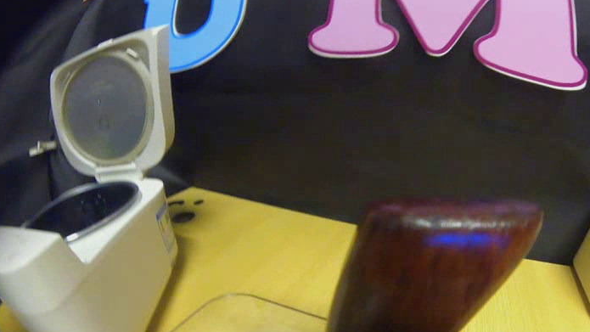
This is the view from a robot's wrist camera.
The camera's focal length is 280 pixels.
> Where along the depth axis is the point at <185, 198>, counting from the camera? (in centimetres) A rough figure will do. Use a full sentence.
From the lens, the point at <185, 198> is about 70 cm away.
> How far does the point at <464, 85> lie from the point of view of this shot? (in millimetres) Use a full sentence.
From the viewpoint of this photo, the point at <464, 85> is 287 mm away.
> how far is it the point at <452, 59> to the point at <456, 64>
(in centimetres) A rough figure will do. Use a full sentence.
Taking depth into account, the point at <452, 59> and the point at <456, 64> are 1 cm apart.
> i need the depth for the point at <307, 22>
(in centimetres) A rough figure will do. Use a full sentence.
Relative to the camera, the point at <307, 22> sits at a depth of 34 cm.
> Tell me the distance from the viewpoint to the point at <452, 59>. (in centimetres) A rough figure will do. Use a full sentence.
The point at <452, 59> has a depth from the camera of 28 cm.
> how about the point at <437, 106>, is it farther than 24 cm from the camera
yes
